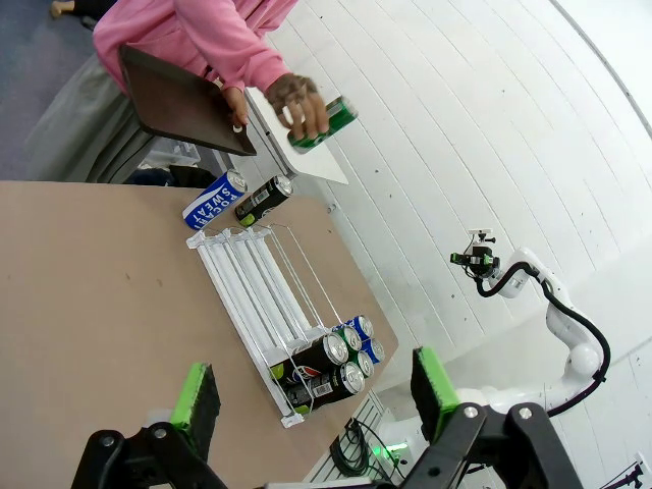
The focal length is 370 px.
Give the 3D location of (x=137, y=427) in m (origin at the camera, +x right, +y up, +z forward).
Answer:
(-0.232, -0.224, 0.379)

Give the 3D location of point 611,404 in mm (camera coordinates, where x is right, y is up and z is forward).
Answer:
(1688, -923, 1534)

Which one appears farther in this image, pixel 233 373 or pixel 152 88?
pixel 152 88

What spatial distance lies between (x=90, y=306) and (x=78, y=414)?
5.75 inches

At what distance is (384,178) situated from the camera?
2.146 metres

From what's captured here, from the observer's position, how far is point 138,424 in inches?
15.06

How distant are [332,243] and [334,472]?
68.9 centimetres

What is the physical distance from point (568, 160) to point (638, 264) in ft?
2.330

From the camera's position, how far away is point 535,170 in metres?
1.794

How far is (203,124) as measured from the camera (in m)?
0.772

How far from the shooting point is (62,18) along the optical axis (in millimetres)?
1695

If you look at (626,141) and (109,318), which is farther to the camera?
(626,141)

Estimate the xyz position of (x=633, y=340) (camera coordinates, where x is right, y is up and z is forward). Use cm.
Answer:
(171.4, -51.8, 147.0)

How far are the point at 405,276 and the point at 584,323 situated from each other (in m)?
1.310

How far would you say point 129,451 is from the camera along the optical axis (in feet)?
0.282

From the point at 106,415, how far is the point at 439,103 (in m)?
2.173

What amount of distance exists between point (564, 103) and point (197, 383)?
7.573 feet

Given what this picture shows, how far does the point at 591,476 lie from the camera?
156.9cm

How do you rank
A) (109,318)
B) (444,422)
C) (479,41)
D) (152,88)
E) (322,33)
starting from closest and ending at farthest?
(444,422) → (109,318) → (152,88) → (479,41) → (322,33)

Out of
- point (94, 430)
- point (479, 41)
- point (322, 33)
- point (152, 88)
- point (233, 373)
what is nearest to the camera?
point (94, 430)

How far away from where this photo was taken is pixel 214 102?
0.890 m

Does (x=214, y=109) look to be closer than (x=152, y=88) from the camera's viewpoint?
No

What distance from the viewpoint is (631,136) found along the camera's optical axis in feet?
4.968
